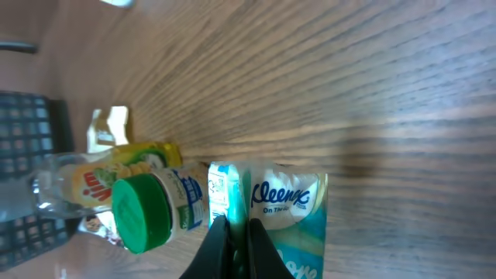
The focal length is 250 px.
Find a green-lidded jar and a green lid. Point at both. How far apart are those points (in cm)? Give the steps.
Green-lidded jar: pixel (159, 198), depth ~ 20.5 cm
Green lid: pixel (140, 204), depth ~ 19.5 cm
Offset in the image plane ~ 1.1 cm
Depth offset = 20.5 - 19.5 = 1.0 cm
Total distance = sqrt(offset in the image plane**2 + depth offset**2) = sqrt(1.1**2 + 1.0**2) = 1.5 cm
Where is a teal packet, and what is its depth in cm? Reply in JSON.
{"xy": [259, 190], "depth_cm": 9.6}
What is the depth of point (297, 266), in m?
0.107
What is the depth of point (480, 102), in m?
0.119
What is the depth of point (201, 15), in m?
0.247
